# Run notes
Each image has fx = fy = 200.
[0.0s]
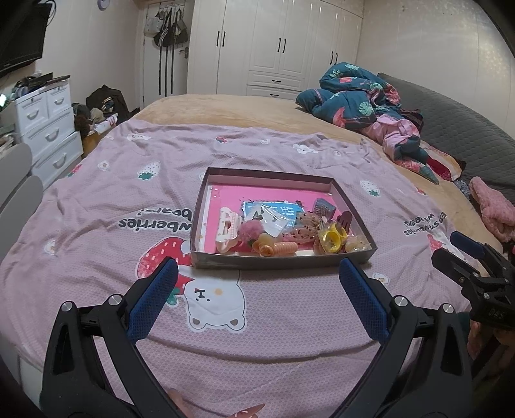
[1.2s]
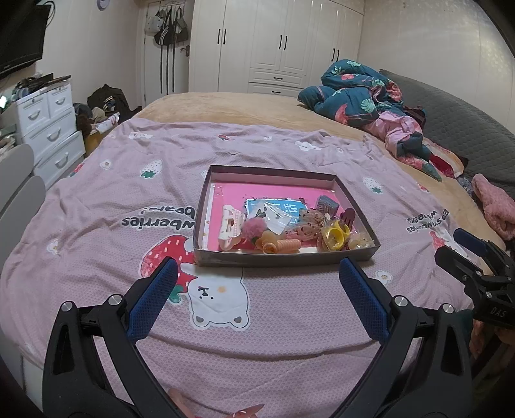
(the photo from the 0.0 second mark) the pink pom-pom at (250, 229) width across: 1.5 inches
